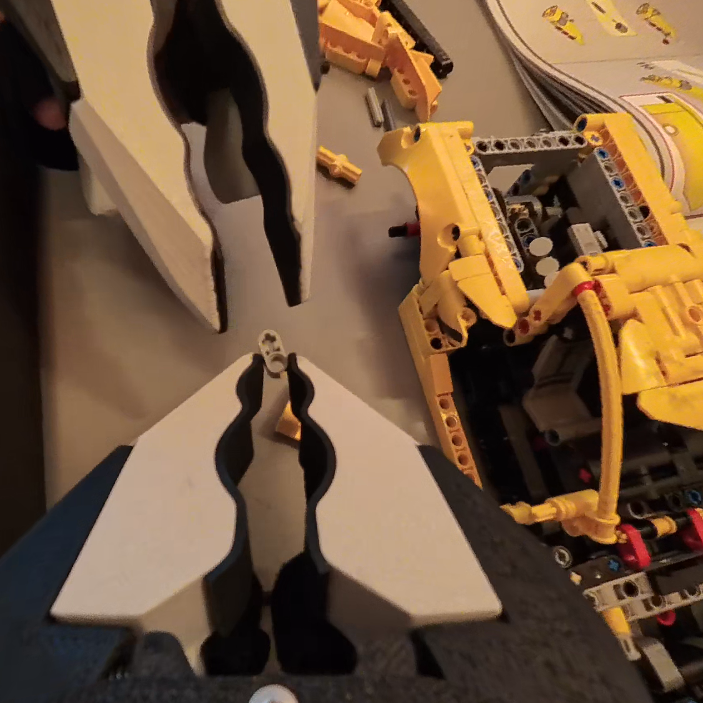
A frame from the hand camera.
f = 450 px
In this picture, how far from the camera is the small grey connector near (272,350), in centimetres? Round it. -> Roughly 15 cm from the viewpoint.
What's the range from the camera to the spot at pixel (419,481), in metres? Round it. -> The camera is 0.09 m from the spot at pixel (419,481).
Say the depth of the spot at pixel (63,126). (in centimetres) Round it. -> Roughly 14 cm from the viewpoint.
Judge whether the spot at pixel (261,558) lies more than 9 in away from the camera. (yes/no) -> No.
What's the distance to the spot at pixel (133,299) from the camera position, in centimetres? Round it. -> Around 18 cm.
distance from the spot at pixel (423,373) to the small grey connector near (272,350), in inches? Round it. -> It's about 3 in.
